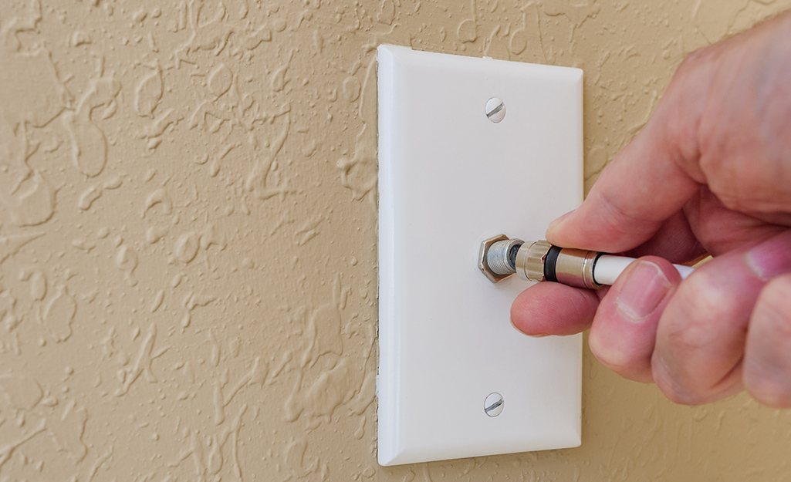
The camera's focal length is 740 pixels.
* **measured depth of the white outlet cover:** 20.9 centimetres
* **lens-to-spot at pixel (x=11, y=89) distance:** 17.5 centimetres
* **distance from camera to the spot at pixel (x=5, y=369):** 17.7 centimetres
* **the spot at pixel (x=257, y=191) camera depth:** 20.0 centimetres
